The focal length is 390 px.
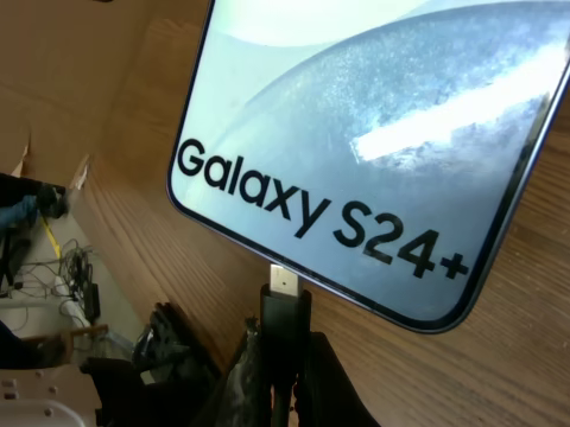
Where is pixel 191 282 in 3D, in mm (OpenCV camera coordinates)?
(-122, 91, 512)

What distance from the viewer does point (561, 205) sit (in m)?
0.266

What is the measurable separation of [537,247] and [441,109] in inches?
10.27

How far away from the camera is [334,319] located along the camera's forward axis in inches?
14.41

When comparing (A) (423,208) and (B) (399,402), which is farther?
(B) (399,402)

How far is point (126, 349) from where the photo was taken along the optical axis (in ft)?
6.651

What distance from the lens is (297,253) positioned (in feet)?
0.260

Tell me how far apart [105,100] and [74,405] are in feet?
2.033

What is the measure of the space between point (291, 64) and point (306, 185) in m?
0.026

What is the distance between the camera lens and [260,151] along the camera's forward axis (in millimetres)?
84

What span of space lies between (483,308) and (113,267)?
568mm

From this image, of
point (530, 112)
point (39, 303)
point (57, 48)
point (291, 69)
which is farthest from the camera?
point (39, 303)

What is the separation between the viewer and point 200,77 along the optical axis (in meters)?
0.092

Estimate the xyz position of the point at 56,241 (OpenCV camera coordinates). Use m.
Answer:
(-1.666, 0.204, 2.855)

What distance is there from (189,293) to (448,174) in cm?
48.3

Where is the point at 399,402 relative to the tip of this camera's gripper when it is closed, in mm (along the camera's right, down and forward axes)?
(92, 122, 219)

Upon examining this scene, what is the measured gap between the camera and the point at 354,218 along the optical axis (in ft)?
0.240

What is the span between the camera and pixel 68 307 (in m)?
2.508

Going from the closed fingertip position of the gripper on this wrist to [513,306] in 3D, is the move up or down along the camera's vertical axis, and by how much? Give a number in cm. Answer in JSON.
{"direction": "down", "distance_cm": 3.4}

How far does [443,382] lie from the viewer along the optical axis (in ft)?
0.967

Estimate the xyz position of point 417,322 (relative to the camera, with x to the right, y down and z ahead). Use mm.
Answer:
(24, 19, 67)

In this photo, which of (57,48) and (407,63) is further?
(57,48)

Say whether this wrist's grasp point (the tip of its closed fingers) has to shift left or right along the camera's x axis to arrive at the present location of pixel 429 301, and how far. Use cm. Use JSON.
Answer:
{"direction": "right", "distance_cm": 2.2}

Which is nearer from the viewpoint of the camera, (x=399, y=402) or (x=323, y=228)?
(x=323, y=228)

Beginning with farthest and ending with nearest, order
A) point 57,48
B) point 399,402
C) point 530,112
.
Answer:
point 57,48 → point 399,402 → point 530,112

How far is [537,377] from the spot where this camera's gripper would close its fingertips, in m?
0.248

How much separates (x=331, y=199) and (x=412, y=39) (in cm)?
3.3
